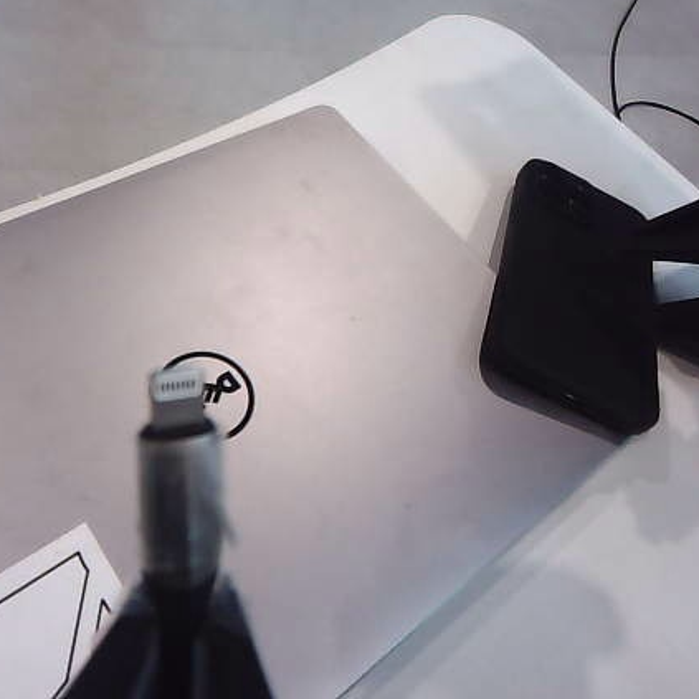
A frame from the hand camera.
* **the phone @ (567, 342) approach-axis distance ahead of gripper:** 22.7cm
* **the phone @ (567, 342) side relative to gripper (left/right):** right
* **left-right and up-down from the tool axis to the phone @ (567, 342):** right 14.8cm, down 10.2cm
